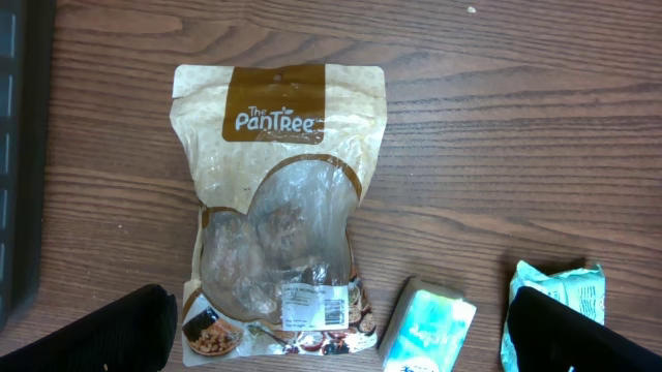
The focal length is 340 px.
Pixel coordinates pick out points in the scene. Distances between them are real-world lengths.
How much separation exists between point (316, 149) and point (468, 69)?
0.134 metres

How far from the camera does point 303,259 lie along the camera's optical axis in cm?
24.1

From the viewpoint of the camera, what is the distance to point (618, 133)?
26.4 centimetres

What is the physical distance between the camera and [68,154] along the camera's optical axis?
0.260m

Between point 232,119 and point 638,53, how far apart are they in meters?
0.310

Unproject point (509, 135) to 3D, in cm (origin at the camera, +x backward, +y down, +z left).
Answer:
(-26.3, -4.0, -13.9)

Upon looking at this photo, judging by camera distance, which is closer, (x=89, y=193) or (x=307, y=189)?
(x=307, y=189)

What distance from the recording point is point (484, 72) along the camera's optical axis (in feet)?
0.842

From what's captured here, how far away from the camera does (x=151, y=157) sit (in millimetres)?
261

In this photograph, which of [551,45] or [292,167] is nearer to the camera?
[292,167]

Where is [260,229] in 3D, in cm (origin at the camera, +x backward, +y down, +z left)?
(-23.7, 3.0, 5.1)

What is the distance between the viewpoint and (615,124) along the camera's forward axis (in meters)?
0.263

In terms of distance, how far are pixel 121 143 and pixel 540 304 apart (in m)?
0.287

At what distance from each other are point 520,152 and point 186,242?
0.907 feet

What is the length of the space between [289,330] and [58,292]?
0.640ft

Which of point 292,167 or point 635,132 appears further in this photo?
point 635,132

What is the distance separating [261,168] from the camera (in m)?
0.231

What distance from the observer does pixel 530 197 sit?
0.270m

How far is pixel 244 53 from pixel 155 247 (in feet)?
0.555

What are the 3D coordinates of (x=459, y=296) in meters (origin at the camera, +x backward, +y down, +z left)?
(-0.273, 0.089, -0.104)

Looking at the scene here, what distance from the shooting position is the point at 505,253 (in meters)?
0.275
